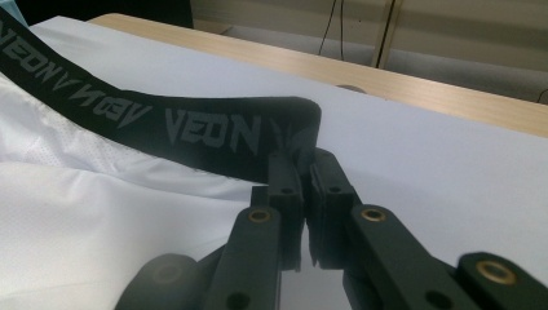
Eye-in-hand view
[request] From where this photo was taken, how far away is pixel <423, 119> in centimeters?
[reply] roughly 27.3 cm
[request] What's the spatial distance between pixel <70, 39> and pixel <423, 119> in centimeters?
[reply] roughly 51.1 cm
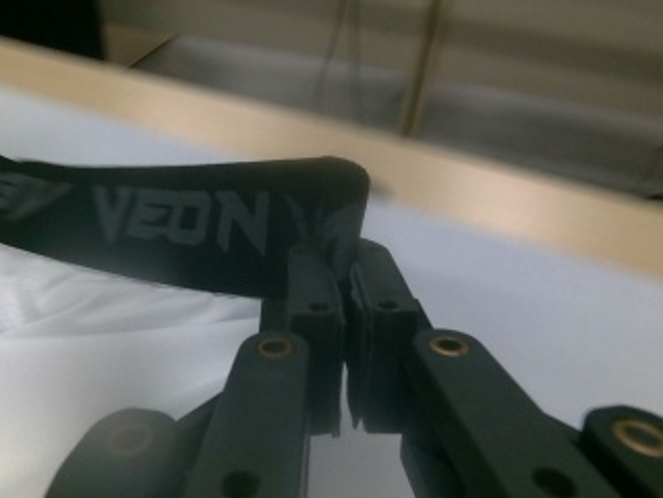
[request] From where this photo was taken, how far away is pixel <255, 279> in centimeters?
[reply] roughly 12.3 cm
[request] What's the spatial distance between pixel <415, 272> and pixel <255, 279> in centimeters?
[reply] roughly 15.8 cm
